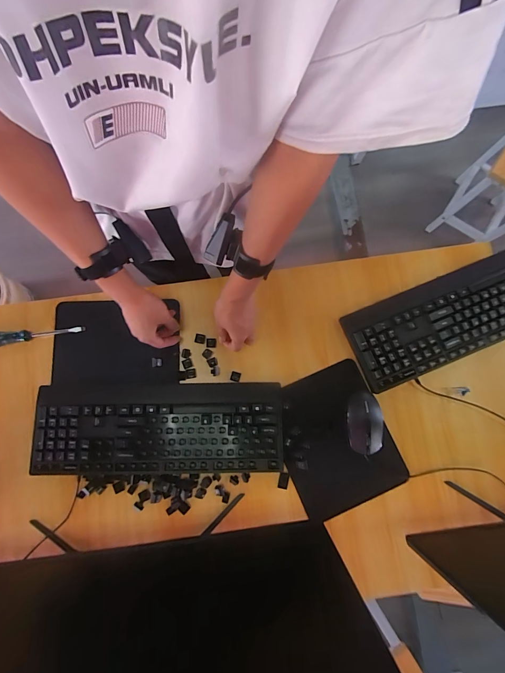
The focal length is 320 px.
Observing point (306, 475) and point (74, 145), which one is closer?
point (74, 145)

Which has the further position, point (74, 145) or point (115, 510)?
point (115, 510)

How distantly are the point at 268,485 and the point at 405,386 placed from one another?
309mm

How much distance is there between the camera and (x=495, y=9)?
0.196m

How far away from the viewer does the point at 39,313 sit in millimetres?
607

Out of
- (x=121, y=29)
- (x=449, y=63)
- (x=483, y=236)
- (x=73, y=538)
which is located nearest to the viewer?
(x=121, y=29)

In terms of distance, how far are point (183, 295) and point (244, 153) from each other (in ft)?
1.166

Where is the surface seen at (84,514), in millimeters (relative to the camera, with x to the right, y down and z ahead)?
(-293, 308, 565)

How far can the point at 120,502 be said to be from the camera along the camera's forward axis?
0.570 meters

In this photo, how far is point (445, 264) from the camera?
2.070ft

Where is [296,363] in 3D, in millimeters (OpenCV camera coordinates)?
(80, 49, 602)

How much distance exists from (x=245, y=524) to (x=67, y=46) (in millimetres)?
657

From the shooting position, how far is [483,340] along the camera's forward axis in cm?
59.7

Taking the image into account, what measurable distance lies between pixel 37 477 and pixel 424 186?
169.3 cm

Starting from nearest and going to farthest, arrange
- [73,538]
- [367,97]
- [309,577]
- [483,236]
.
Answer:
[367,97] → [73,538] → [309,577] → [483,236]

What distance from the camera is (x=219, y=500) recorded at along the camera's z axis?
1.889 ft

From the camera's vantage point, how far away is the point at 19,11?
16.5 centimetres

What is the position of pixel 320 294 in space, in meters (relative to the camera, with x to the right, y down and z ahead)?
(0.131, -0.084, 0.625)

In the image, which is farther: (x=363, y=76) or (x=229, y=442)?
(x=229, y=442)

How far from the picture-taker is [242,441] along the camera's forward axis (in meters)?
0.577

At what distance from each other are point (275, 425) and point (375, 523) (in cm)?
23.9

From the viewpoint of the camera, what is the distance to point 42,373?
1.930ft

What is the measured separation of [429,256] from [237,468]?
540 millimetres
